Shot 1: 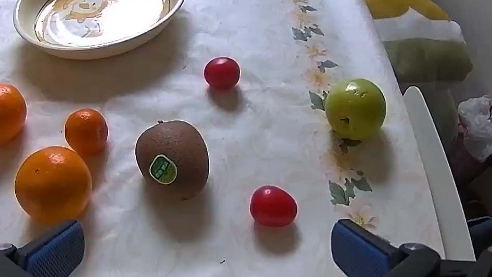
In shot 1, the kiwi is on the left.
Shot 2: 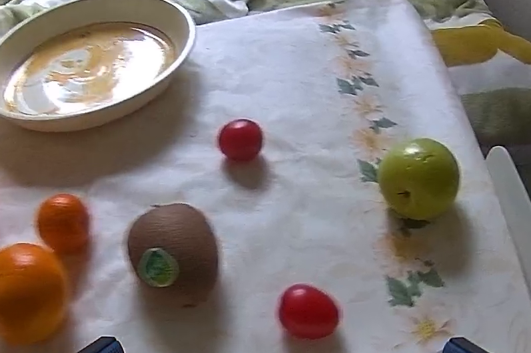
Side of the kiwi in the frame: left.
